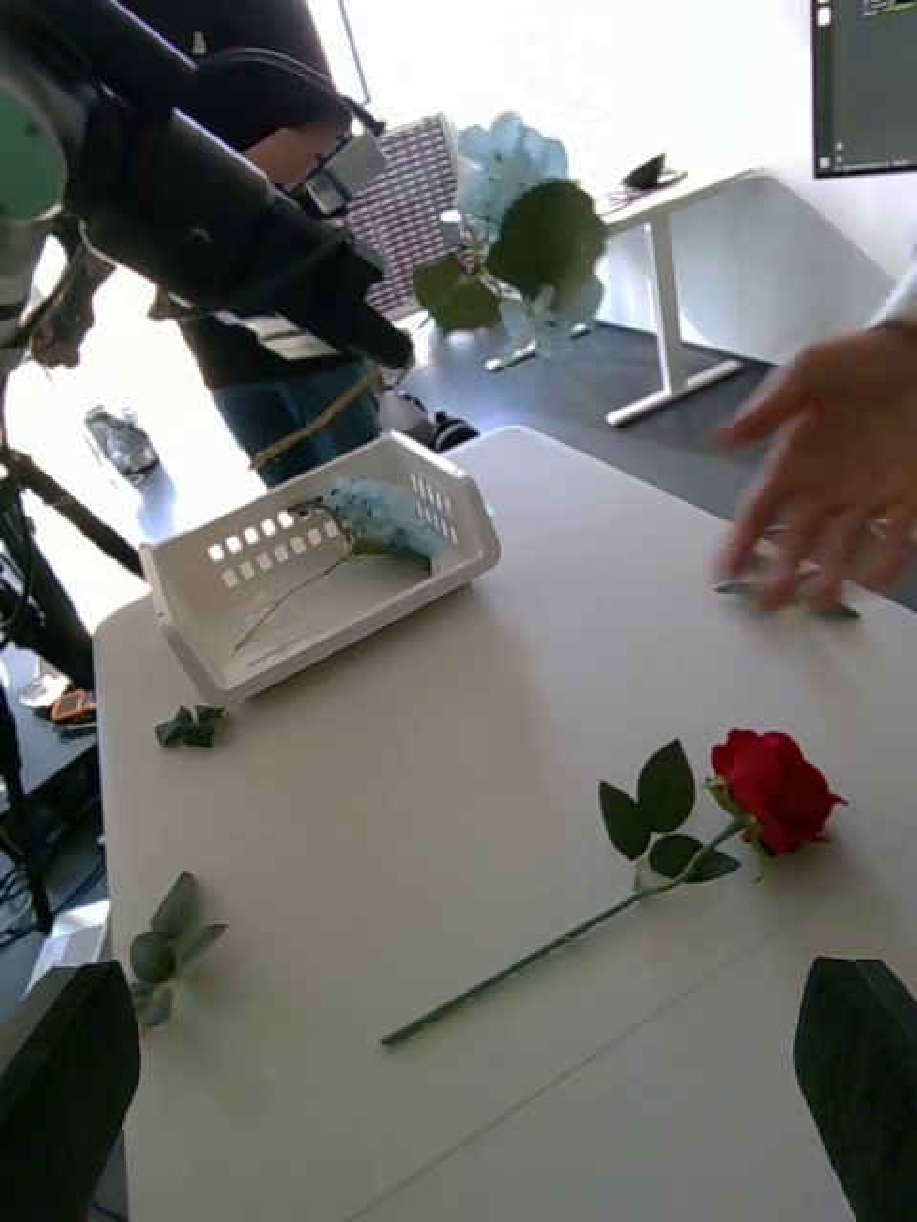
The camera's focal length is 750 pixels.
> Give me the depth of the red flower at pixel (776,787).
0.485 meters
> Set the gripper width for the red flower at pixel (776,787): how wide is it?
0.056 meters
